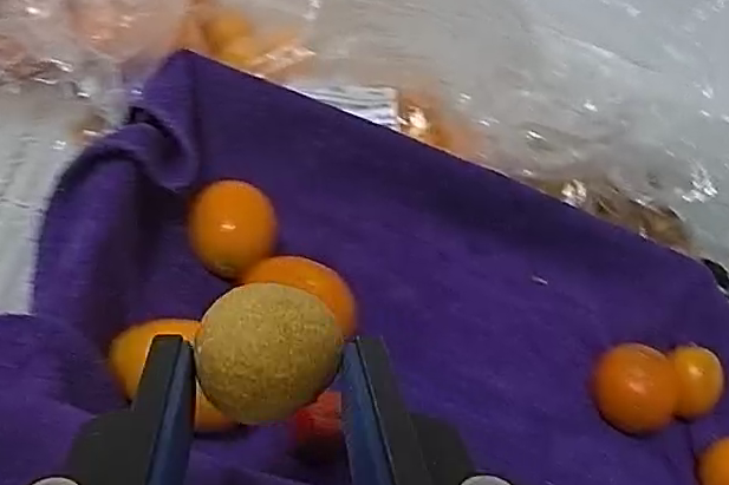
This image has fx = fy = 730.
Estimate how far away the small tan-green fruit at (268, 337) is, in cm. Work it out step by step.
Physical size: about 2.3 cm
Edge pixels: (268, 283), (268, 421)
Apparent size = 421 - 283 = 138 px
Depth = focal length * physical size / apparent size = 730 * 2.3 / 138 = 12.2 cm
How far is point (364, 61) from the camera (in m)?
0.364
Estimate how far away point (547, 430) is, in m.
0.258
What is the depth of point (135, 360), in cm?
19.0
